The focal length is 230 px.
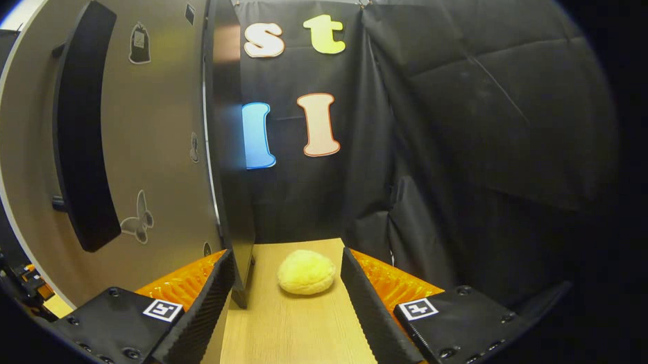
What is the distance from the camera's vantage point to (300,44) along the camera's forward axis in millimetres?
730

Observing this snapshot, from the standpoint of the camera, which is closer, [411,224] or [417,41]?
[417,41]

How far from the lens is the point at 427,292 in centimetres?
8.9

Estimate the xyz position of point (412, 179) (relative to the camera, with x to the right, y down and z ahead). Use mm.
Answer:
(328, -2, 771)

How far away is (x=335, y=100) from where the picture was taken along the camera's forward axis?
2.639 ft

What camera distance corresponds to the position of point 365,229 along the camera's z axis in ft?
2.904

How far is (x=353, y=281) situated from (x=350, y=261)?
0.60 inches

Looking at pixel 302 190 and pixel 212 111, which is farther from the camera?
pixel 302 190

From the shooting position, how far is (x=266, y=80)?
71.9 cm

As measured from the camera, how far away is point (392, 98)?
2.508 ft

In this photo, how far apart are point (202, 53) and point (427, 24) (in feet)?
1.953

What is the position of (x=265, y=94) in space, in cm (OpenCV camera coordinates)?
(-20.7, -36.2, 72.7)

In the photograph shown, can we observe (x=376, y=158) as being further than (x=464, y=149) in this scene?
Yes

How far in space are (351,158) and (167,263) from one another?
30.56 inches

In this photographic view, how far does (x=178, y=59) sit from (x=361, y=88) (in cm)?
76.9

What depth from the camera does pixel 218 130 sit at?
321 millimetres

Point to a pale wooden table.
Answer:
(286,335)

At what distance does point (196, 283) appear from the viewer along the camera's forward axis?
0.305 feet
